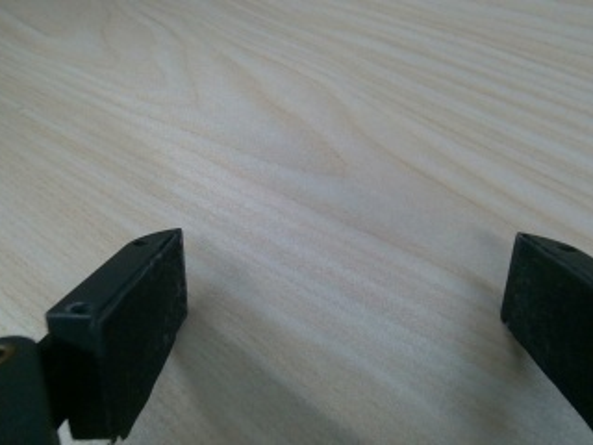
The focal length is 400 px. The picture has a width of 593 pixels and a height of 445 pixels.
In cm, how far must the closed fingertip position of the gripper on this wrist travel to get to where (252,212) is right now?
2.6

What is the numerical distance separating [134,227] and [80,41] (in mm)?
88

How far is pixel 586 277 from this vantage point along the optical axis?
0.222 feet

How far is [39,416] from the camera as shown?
4.6 centimetres

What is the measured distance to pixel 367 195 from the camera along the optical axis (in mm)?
119

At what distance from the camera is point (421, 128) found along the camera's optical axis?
131 mm

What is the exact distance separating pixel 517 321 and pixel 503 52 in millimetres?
107

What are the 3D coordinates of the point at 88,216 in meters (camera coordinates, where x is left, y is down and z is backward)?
(0.060, -0.002, -0.117)

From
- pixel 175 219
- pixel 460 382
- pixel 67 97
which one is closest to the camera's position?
pixel 460 382

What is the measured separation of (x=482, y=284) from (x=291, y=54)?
0.103 m

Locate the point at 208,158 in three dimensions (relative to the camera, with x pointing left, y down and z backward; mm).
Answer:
(27, -20, -127)

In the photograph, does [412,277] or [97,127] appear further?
[97,127]

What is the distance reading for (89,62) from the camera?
14.9 centimetres

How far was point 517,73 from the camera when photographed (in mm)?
143

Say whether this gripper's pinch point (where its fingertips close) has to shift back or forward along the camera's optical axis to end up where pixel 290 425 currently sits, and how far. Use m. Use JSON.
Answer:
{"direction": "back", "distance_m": 0.021}

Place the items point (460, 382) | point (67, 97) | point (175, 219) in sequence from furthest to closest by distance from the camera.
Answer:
point (67, 97) → point (175, 219) → point (460, 382)

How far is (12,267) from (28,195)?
23mm

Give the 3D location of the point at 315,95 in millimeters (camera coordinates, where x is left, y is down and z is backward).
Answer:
(-7, -44, -139)

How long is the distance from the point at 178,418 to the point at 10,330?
0.049 metres

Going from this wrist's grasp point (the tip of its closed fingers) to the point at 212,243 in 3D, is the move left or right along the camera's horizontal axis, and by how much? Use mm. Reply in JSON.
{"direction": "left", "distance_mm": 35}

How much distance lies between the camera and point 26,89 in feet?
0.466

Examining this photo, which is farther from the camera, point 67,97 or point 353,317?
point 67,97

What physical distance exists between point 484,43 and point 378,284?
0.353 ft

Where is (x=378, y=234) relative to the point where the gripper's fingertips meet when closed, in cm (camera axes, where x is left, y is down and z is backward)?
(-1.2, -0.3, -0.1)

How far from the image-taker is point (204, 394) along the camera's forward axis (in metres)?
0.094

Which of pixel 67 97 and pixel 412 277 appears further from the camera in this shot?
pixel 67 97

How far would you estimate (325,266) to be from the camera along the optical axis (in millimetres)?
109
